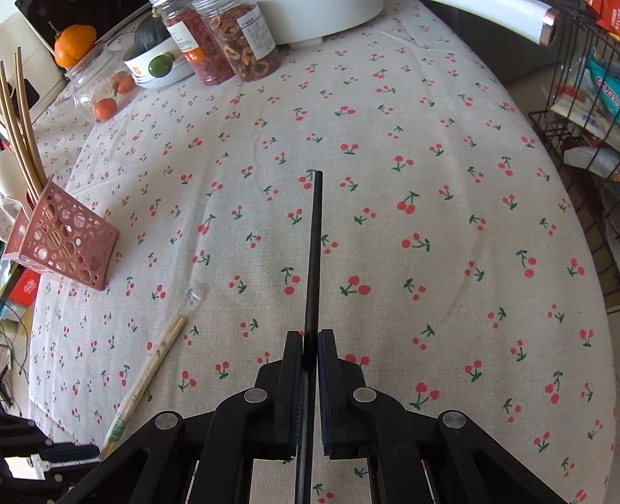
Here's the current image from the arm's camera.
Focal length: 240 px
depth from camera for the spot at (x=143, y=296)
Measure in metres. I'd estimate 0.207 m.
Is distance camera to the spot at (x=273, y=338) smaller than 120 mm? nope
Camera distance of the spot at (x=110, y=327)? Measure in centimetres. The spot at (x=110, y=327) sits about 20.5 cm away.
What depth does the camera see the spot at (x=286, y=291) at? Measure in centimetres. The camera is 17.8 cm from the spot at (x=286, y=291).
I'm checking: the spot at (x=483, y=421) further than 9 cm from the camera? yep
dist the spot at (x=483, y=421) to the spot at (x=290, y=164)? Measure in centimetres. About 21.9 cm.
